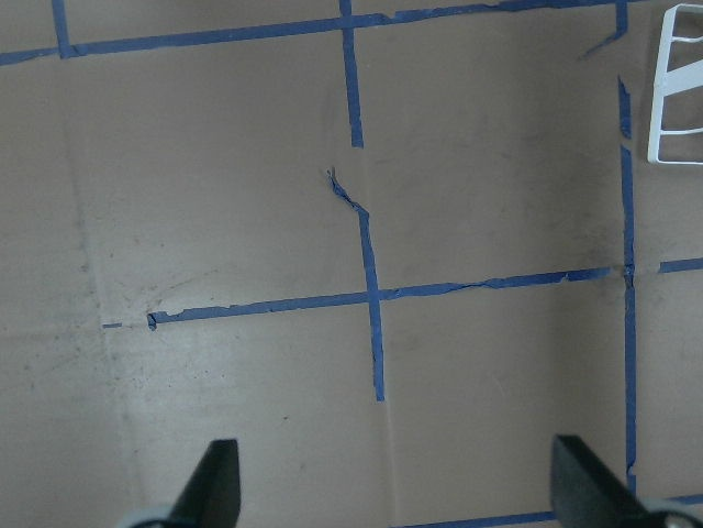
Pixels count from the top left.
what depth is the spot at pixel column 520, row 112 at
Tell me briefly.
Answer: That's 0.445m.
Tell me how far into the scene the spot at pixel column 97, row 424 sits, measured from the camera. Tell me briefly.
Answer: I'd estimate 0.478m.
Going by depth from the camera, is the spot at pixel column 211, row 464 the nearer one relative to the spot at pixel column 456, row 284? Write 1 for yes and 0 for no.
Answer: 1
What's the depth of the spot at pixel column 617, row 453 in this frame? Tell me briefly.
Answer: The camera is 0.493m from the spot at pixel column 617, row 453.
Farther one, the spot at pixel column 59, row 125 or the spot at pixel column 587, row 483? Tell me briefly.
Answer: The spot at pixel column 59, row 125, it's more distant.
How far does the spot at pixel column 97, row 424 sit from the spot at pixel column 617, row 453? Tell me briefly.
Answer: About 0.501m apart.
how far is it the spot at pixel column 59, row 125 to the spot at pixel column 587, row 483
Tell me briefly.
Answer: approx 0.477m
